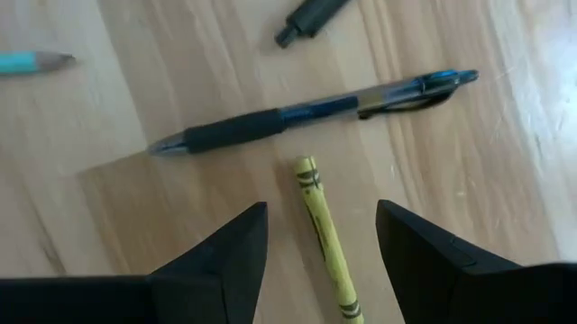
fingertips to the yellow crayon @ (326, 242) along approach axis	0.9 centimeters
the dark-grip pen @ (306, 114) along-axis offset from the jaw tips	2.6 centimeters
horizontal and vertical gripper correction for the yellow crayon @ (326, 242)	0.3 centimeters to the right / 2.0 centimeters down
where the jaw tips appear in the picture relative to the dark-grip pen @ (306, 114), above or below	below
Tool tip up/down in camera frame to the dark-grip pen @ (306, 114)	up
